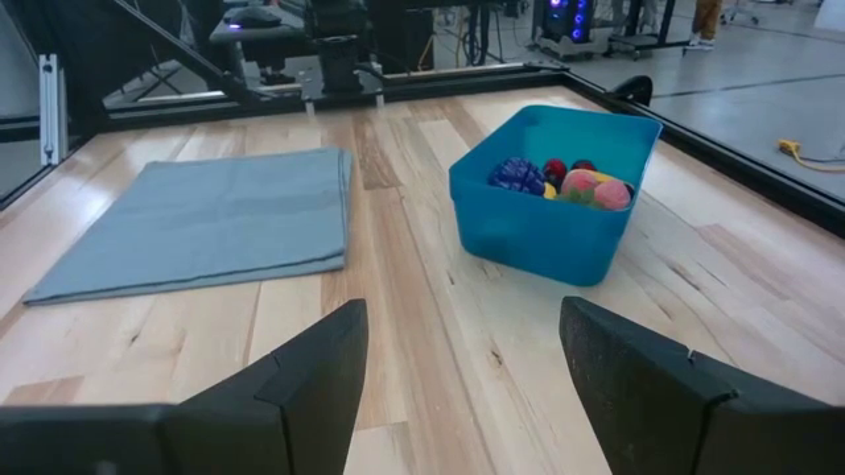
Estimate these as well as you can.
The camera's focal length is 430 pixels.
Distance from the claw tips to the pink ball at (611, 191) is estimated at 26.5 centimeters.
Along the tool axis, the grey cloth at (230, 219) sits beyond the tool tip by 27.5 centimeters.
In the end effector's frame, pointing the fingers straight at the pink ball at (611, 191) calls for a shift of 13.5 centimeters right and 2.6 centimeters down.
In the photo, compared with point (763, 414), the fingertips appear higher.
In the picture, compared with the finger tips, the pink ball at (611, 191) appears higher.
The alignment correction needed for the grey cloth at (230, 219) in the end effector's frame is 18.8 centimeters left and 6.5 centimeters down.
